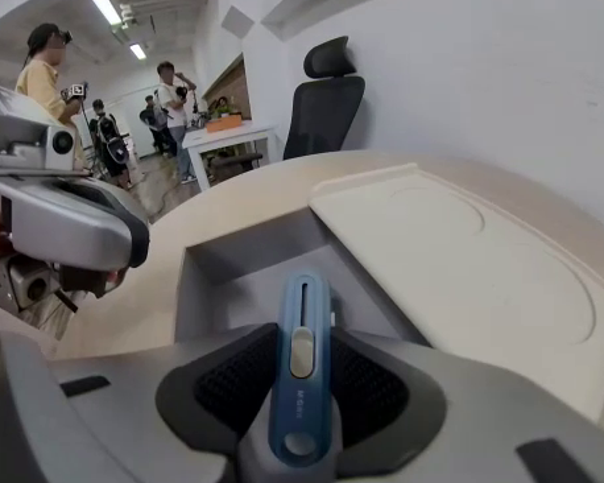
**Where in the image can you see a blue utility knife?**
(302, 339)

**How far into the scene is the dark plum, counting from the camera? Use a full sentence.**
I can't find the dark plum in this picture.

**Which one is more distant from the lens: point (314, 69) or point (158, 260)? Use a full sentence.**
Out of point (314, 69) and point (158, 260), the one further from the camera is point (314, 69).

